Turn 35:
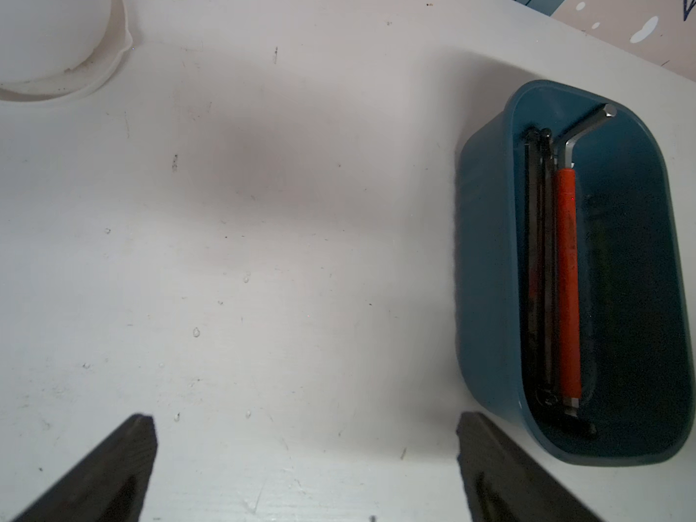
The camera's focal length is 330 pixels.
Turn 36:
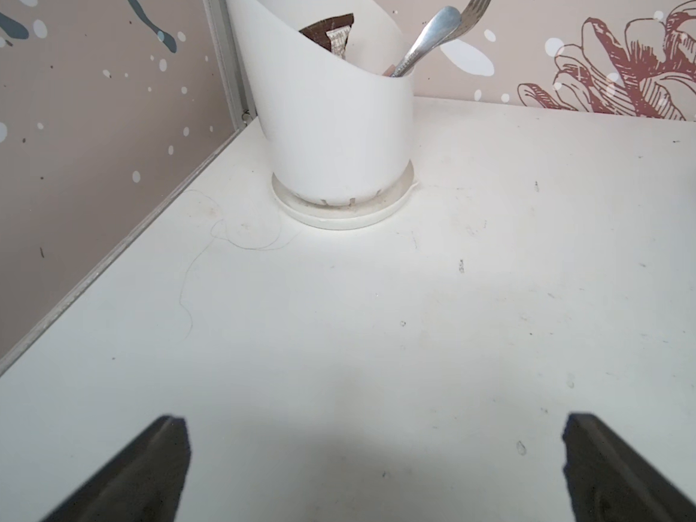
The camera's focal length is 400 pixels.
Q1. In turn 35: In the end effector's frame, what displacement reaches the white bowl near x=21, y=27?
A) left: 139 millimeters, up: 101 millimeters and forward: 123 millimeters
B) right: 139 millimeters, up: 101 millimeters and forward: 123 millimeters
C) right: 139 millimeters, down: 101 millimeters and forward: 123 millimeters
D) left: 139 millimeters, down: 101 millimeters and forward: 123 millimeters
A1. A

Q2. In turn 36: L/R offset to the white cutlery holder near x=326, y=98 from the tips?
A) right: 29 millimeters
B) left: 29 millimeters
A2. B

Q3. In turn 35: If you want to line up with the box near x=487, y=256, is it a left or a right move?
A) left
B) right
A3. B

